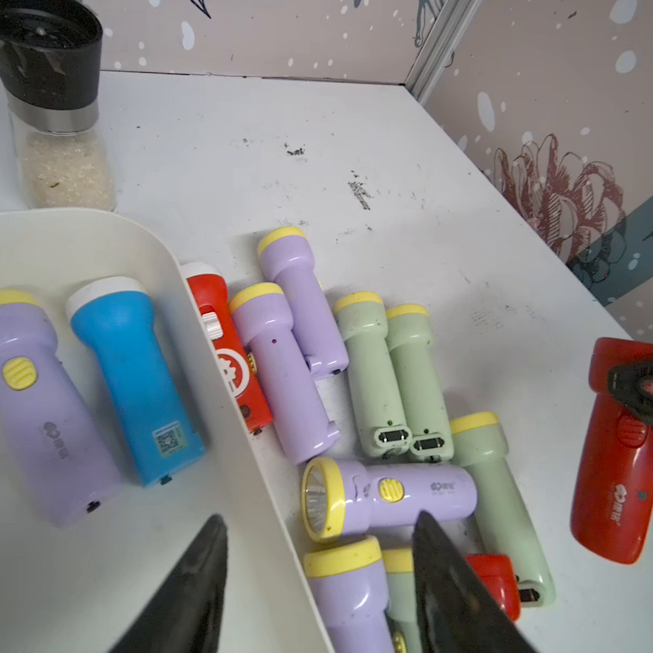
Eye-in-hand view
Compute the real length of the pale green flashlight located at (383,429). In cm, please. Answer in a sentence.
Measured along its longest side, the pale green flashlight located at (383,429) is about 12.0 cm.
Planning a pinch grasp on the pale green flashlight located at (383,429): how wide is it? In cm, please. Answer in a sentence.
Side to side, the width of the pale green flashlight located at (383,429) is about 3.4 cm.
Need to know the nearer one: the red flashlight located at (205,282) or the lilac plastic flashlight located at (285,254). Answer in a sentence.
In the depth comparison of the red flashlight located at (205,282) and the lilac plastic flashlight located at (285,254), the closer one is the red flashlight.
